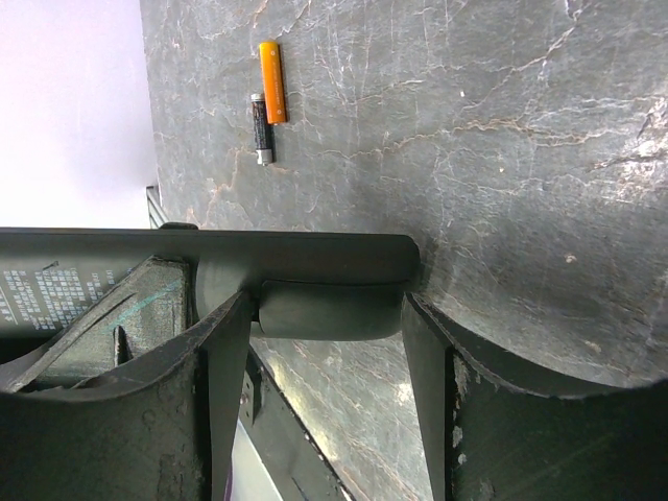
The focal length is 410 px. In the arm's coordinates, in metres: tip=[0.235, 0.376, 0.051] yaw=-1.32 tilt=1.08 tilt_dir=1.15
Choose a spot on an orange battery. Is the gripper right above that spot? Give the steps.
Orange battery: at (269, 56)
Where the gripper would land: (325, 301)
Offset right in the picture ≈ -0.104 m
Offset up in the picture ≈ 0.097 m
Picture right, in the arm's axes = (cos(yaw), sin(yaw)) = (cos(-1.32), sin(-1.32)) = (0.248, -0.969)
Picture up, in the arm's axes = (-sin(yaw), cos(yaw)) = (0.969, 0.248)
Move = offset right × picture right + offset up × picture up = -0.104 × (0.248, -0.969) + 0.097 × (0.969, 0.248) = (0.068, 0.125) m
Target = tip + move = (0.235, 0.376) + (0.068, 0.125) = (0.303, 0.501) m
Length of the move = √(0.068² + 0.125²) = 0.142 m
Lined up (within 0.02 m)? 0.142 ≥ 0.02, so no
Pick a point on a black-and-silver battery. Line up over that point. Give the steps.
Black-and-silver battery: at (263, 129)
Where the gripper would land: (325, 301)
Offset right in the picture ≈ -0.121 m
Offset up in the picture ≈ 0.058 m
Picture right, in the arm's axes = (cos(yaw), sin(yaw)) = (cos(-1.32), sin(-1.32)) = (0.248, -0.969)
Picture up, in the arm's axes = (-sin(yaw), cos(yaw)) = (0.969, 0.248)
Move = offset right × picture right + offset up × picture up = -0.121 × (0.248, -0.969) + 0.058 × (0.969, 0.248) = (0.026, 0.132) m
Target = tip + move = (0.235, 0.376) + (0.026, 0.132) = (0.261, 0.508) m
Length of the move = √(0.026² + 0.132²) = 0.135 m
Lined up before the move (within 0.02 m)? 0.135 ≥ 0.02, so no
